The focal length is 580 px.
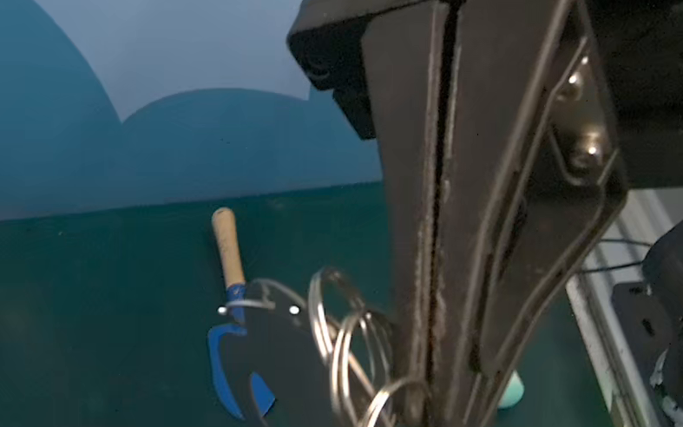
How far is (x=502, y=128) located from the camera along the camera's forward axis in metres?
0.11

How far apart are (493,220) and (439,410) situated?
0.03 meters

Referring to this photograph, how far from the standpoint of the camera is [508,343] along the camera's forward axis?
0.375ft

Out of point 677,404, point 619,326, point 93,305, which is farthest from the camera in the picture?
point 93,305

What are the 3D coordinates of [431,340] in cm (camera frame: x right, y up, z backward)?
(1.6, -2.1, -10.4)

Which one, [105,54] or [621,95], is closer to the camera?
[621,95]

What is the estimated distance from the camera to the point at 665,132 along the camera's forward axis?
13.3 cm

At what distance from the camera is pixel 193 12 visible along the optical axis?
22.04 inches

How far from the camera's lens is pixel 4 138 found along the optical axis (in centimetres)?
64.6

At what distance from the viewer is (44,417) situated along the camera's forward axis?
1.593 feet

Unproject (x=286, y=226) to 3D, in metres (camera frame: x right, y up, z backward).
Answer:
(-0.056, -0.012, -0.604)

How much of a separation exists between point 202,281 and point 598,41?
1.598ft

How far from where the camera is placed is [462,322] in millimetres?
101

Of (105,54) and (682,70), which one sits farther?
(105,54)

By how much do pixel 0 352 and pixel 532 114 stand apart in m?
0.57

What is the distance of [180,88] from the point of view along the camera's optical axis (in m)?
0.61

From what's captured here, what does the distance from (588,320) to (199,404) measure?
0.32m
